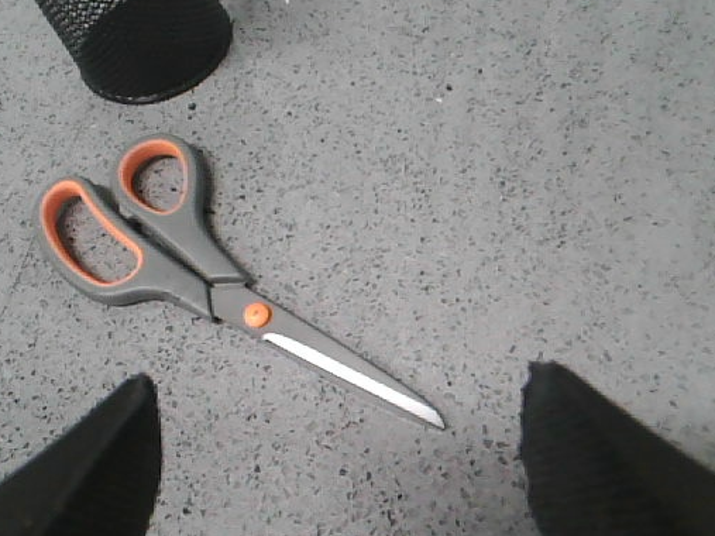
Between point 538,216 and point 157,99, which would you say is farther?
point 157,99

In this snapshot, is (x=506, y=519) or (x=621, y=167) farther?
(x=621, y=167)

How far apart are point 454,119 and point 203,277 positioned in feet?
0.43

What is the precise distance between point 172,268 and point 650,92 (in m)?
0.22

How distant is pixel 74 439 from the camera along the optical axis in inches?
3.60

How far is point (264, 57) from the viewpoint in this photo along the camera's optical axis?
35.0 centimetres

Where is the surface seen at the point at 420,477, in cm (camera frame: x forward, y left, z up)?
(23.8, -2.1, -7.0)

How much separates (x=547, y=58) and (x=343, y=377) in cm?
17.9

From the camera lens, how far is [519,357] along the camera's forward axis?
0.25 m

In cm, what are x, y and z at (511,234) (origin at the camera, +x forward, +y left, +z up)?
(27.8, -6.2, 1.3)

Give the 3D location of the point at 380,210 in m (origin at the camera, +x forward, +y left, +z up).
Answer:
(0.293, -0.010, 0.024)

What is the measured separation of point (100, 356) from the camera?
27.8 centimetres

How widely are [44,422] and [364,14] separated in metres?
0.24

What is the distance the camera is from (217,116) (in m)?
0.33

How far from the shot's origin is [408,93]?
323 millimetres

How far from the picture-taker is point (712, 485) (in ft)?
0.26

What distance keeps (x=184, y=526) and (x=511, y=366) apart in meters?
0.13

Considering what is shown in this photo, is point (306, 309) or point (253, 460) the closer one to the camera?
point (253, 460)

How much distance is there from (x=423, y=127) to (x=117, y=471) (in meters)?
0.24

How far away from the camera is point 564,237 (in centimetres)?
27.3

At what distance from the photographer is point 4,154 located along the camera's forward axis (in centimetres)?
34.1

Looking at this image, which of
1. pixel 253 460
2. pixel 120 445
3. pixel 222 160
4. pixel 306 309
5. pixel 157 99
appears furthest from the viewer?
pixel 157 99

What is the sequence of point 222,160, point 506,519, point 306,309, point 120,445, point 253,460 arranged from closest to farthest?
point 120,445, point 506,519, point 253,460, point 306,309, point 222,160
